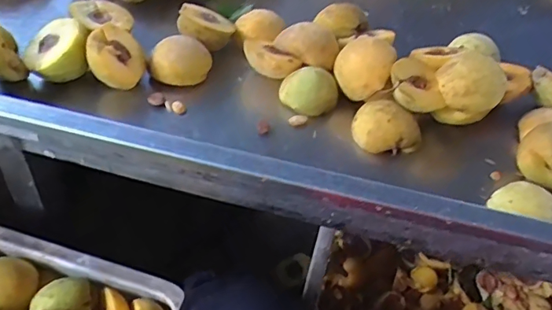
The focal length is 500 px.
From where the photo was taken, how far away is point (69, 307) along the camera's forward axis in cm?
48.6

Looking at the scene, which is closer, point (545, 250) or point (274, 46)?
point (545, 250)

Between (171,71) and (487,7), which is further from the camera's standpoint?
(487,7)

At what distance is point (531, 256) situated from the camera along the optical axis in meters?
0.408

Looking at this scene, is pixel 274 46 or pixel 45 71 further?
pixel 274 46

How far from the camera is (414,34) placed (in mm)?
811

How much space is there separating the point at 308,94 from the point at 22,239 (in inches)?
13.47

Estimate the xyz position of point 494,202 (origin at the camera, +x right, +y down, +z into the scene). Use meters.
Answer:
(0.207, 0.045, 0.474)

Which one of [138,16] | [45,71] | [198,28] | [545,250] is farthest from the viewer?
[138,16]

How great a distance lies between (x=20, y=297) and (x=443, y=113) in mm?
468

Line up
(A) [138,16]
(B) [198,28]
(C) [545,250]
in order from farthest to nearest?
1. (A) [138,16]
2. (B) [198,28]
3. (C) [545,250]

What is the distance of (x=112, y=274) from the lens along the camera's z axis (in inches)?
20.44

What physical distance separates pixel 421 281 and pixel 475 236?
23.3cm

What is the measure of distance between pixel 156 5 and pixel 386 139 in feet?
1.198

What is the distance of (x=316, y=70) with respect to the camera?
1.732ft

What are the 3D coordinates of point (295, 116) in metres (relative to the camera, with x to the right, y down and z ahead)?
(0.020, -0.040, 0.511)

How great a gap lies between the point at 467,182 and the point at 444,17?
37.5 cm

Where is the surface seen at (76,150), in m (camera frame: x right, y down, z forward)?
(-0.195, -0.004, 0.488)

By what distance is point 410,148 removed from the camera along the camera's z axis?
49.5cm

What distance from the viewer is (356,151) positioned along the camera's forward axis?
0.503 meters

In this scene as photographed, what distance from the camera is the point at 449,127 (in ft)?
1.714

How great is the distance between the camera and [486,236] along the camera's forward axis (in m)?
0.392

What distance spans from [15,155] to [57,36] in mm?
129
